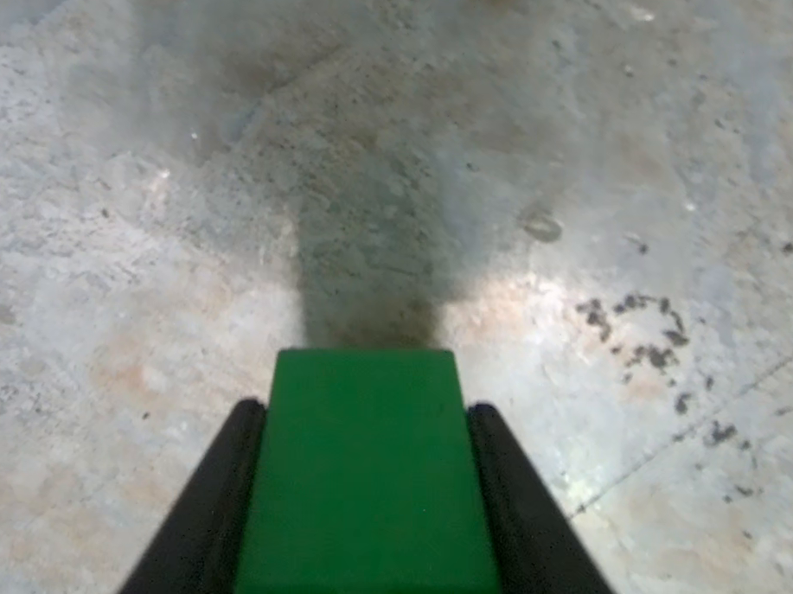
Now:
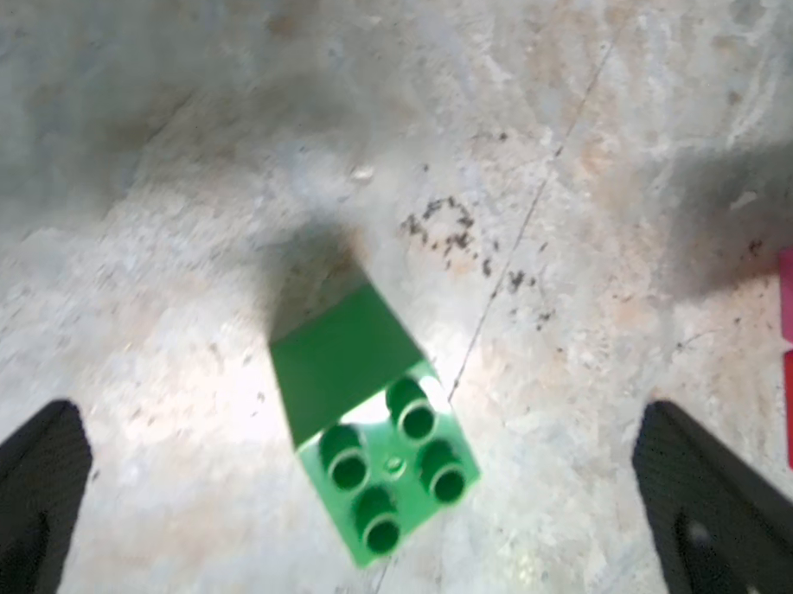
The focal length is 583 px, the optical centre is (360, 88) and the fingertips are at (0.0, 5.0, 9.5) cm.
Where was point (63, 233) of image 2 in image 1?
[151, 167]
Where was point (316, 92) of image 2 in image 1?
[513, 96]
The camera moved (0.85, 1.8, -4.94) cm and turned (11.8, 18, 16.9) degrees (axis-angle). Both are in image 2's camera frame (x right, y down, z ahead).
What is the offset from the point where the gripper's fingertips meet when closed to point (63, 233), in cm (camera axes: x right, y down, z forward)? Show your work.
Match in image 1: (151, 167)
Lens distortion: small
Without the rotation = (151, 167) rotated by (-11.8, -18, -16.9) degrees = (-50, 428)
Disparity in y = 428 - 233 = 195 px
Pixels from centre = 428 - 88 = 340 px
Depth = (focal length * move down - pixels from centre * move ahead) / disparity = (583 * 1.8 - 340 * (-4.94)) / 195 = (1049.4 - (-1679.6)) / 195 = 2729 / 195 = 14.0 cm
Right of the camera ~ -7.1 cm
Down from the camera ~ 3.3 cm
From the fingertips = (right, down, depth) - fingertips = (-7.1, 3.3, 14.0) - (0.0, 5.0, 9.5) = (-7.1, -1.7, 4.5) cm
If I closed now, would that point be between the fingertips? no
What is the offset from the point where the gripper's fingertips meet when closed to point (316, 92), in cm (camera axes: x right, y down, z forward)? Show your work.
Match in image 1: (513, 96)
Lens distortion: small
Without the rotation = (513, 96) rotated by (-11.8, -18, -16.9) degrees = (343, 197)
Disparity in y = 197 - 92 = 105 px
Pixels from centre = 197 - 88 = 109 px
Depth = (focal length * move down - pixels from centre * move ahead) / disparity = (583 * 1.8 - 109 * (-4.94)) / 105 = (1049.4 - (-538.46)) / 105 = 1587.86 / 105 = 15.1 cm
Right of the camera = (x - centre x) * depth / focal length = (316 - 360) * 15.1 / 583 = -1.1 cm
Down from the camera = (y - centre y) * depth / focal length = (92 - 88) * 15.1 / 583 = 0.1 cm
From the fingertips = (right, down, depth) - fingertips = (-1.1, 0.1, 15.1) - (0.0, 5.0, 9.5) = (-1.1, -4.9, 5.6) cm
If I closed now, would that point be between the fingertips? no
